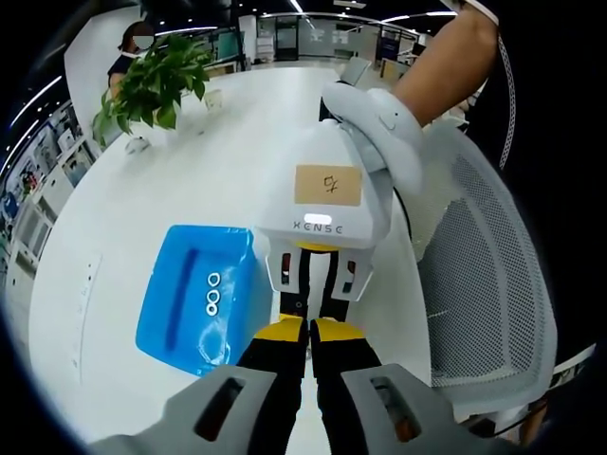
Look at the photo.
- the spot at pixel (242,292) observed depth: 0.198 m
- farthest of the spot at pixel (156,280) and the spot at pixel (433,181): the spot at pixel (433,181)
- viewer distance to the spot at pixel (187,353): 0.173 m
- how much farther the spot at pixel (377,298) is than the spot at pixel (293,176): 0.151 m
- distance camera to the spot at pixel (364,131): 0.074 m
- the spot at pixel (433,181)–the spot at pixel (187,353) distance: 0.455 m
- direct distance the spot at pixel (377,298)–the spot at pixel (156,280): 0.271 m
